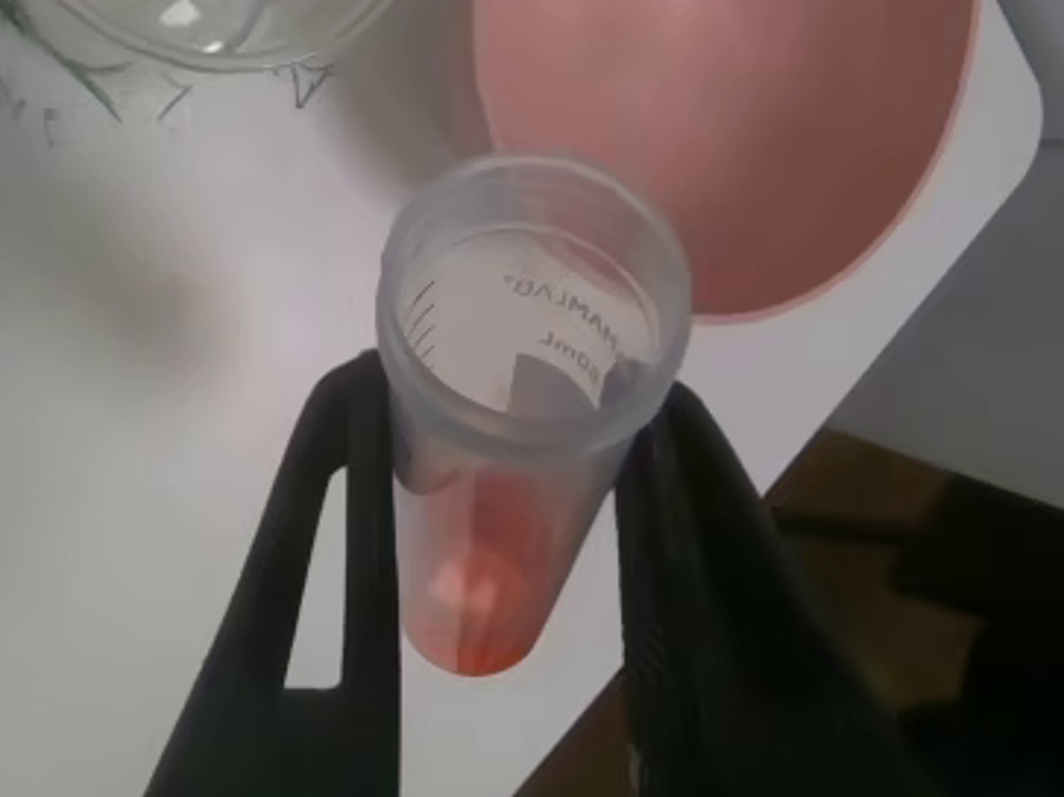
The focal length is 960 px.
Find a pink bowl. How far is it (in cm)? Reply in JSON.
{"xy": [725, 39], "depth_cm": 29.1}
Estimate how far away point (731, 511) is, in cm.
9.5
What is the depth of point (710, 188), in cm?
29.1
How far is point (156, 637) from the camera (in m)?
0.30
